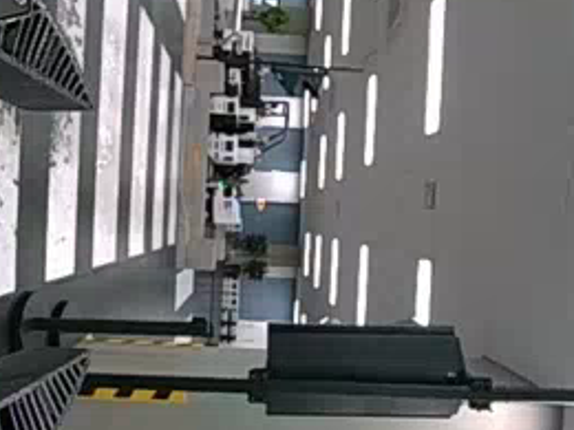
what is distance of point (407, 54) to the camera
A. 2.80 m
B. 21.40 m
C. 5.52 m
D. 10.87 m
C
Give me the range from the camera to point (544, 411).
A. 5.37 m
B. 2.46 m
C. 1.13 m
B
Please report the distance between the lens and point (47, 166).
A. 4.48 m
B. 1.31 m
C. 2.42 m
C
